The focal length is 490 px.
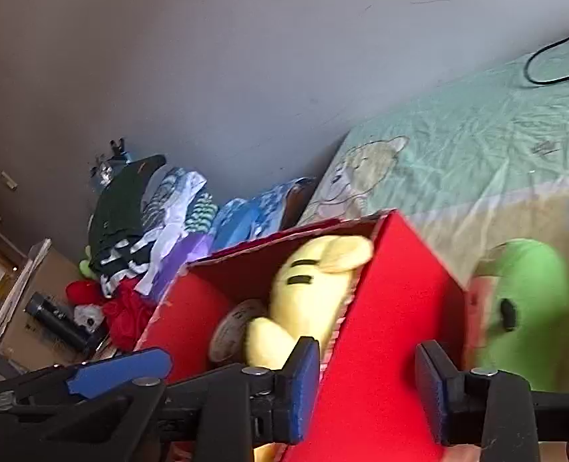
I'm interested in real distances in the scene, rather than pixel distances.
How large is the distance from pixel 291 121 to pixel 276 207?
162mm

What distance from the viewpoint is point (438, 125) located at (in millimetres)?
614

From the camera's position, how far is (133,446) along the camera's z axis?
67 mm

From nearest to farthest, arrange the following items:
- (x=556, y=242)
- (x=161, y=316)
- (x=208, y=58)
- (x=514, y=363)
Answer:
1. (x=514, y=363)
2. (x=556, y=242)
3. (x=161, y=316)
4. (x=208, y=58)

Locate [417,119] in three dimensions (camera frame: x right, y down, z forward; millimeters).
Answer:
(185, -159, 672)

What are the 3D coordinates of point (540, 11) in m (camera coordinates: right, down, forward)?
(0.313, -0.282, 0.523)

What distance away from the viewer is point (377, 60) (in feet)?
2.309

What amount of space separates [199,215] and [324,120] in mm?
324

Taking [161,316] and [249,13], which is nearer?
[161,316]

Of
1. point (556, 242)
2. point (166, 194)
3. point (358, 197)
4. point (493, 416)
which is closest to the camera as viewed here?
point (493, 416)

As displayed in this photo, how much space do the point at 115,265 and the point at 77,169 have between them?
0.582 m

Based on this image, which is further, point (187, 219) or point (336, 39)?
point (187, 219)

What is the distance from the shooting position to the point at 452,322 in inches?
13.19

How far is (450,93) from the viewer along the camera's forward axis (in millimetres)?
654

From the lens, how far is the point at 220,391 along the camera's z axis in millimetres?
89

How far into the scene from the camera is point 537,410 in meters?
0.080

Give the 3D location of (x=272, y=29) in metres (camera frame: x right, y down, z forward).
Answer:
(-0.027, -0.317, 0.744)

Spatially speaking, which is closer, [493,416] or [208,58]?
[493,416]

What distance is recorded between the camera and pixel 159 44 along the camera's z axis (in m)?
0.871

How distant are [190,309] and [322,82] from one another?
44.4cm

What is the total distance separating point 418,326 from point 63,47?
103.0cm

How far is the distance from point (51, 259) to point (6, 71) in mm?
556

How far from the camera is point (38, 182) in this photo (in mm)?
1635
